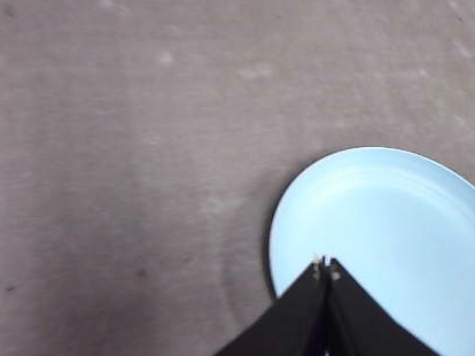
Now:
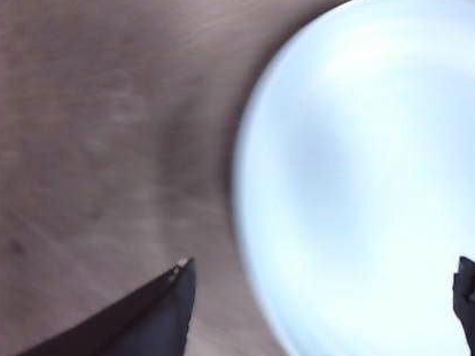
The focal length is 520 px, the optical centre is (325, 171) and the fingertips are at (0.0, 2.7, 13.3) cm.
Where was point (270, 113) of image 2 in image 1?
[290, 208]
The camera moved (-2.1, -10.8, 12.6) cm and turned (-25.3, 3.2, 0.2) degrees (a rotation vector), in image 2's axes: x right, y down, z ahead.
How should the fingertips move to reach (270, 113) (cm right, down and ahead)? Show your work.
Same point in image 1: (290, 208)
Lens distortion: small
Corrected for the turn = (290, 208) rotated by (25.3, -3.2, -0.2) degrees = (256, -31)
Shift in y = -31 − 113 = -144 px
Pixels from centre = -31 − 171 = -202 px
Depth = (focal length × move down − pixels from centre × move ahead) ÷ shift = (520 × (-10.8) − (-202) × 12.6) ÷ (-144) = (-5616 − (-2545.2)) ÷ (-144) = -3070.8 ÷ (-144) = 21.3 cm
Right of the camera = (x − centre x) × depth ÷ focal length = (270 − 325) × 21.3 ÷ 520 = -2.3 cm
Down from the camera = (y − centre y) × depth ÷ focal length = (113 − 171) × 21.3 ÷ 520 = -2.4 cm
Offset = (right, down, depth) − fingertips = (-2.3, -2.4, 21.3) − (0.0, 2.7, 13.3) = (-2.3, -5.1, 8.0) cm
If I closed now, would that point be between the fingertips? no
